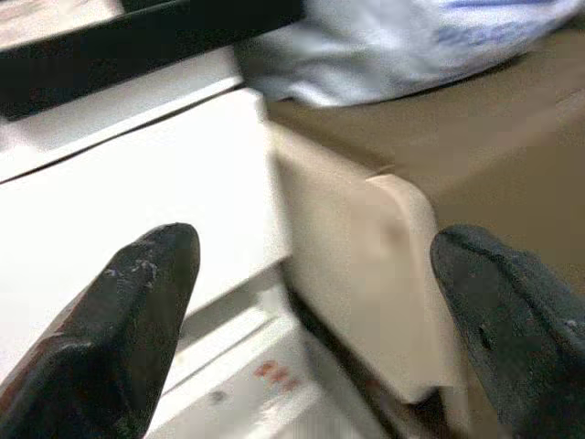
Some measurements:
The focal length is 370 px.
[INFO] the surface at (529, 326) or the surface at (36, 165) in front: the surface at (529, 326)
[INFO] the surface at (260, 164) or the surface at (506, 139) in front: the surface at (506, 139)
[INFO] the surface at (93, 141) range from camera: 23.7 centimetres
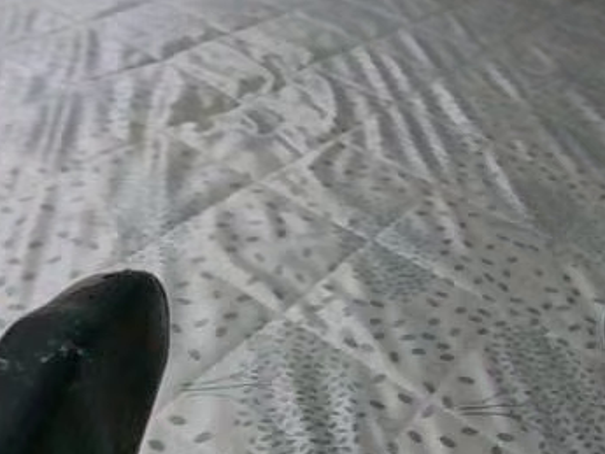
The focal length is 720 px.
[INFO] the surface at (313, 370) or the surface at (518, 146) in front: the surface at (313, 370)
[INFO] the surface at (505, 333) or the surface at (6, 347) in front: the surface at (6, 347)
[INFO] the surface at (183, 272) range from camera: 42.9 centimetres
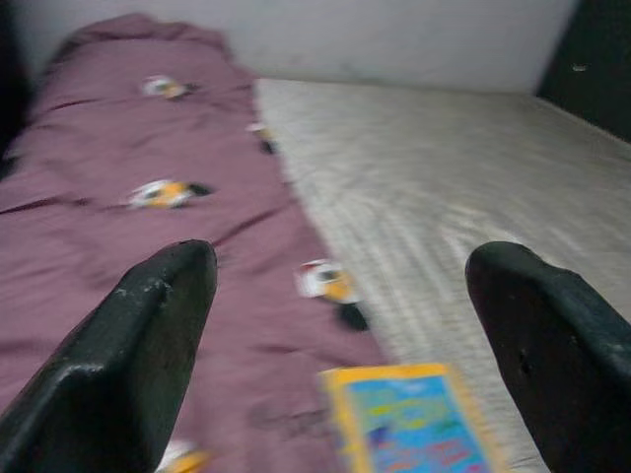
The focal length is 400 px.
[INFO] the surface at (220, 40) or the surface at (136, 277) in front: the surface at (136, 277)
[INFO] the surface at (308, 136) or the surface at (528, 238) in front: the surface at (528, 238)
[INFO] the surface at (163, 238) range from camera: 56.2 centimetres
